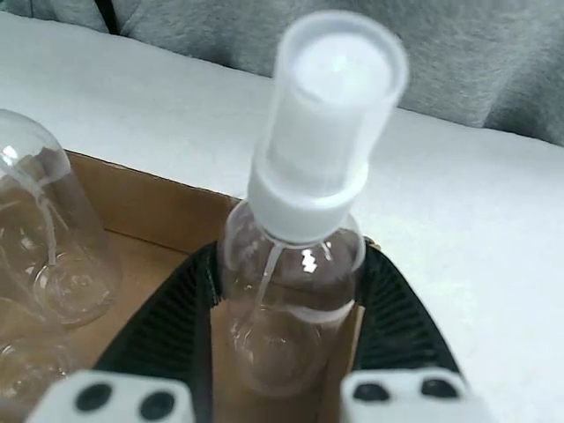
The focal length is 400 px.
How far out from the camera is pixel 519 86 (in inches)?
11.52

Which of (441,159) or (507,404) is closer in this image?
(507,404)

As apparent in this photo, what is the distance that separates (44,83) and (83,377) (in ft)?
0.864

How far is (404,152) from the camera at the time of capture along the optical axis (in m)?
0.263

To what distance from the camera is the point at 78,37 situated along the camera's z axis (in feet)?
1.008

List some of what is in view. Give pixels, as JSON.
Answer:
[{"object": "clear bottle", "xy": [294, 265]}]

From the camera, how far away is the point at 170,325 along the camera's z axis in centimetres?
9.8

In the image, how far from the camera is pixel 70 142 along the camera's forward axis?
24.8 cm

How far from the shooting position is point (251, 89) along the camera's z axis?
29.8cm

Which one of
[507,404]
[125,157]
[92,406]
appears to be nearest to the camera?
[92,406]

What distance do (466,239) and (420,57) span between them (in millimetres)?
147

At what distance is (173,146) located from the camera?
25.8 centimetres

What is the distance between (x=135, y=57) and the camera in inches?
11.82

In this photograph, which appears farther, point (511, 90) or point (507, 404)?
point (511, 90)

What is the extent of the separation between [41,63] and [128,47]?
0.061 metres

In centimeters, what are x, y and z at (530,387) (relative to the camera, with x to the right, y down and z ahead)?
(11.3, 8.2, 18.6)

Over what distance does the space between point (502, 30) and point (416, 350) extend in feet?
0.812

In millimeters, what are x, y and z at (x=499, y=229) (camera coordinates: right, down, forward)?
(124, 11, 236)
